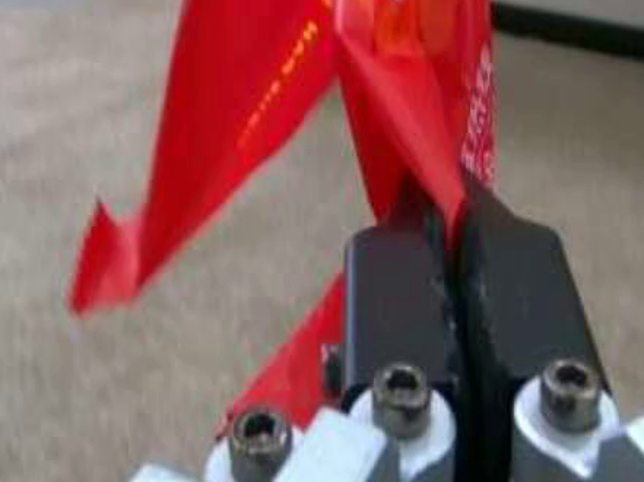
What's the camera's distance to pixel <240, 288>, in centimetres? Approximately 61.4 cm.
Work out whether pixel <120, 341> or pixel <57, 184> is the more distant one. Pixel <57, 184>.
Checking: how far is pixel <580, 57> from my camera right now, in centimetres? Approximately 137.1 cm.
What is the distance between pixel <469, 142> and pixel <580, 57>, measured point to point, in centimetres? Approximately 135.3 cm.
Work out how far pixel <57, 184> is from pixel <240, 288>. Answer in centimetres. Approximately 25.0 cm.
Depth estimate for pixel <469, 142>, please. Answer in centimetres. Approximately 13.6 cm.
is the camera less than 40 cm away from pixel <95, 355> No.
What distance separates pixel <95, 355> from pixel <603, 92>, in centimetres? Approximately 93.8 cm.
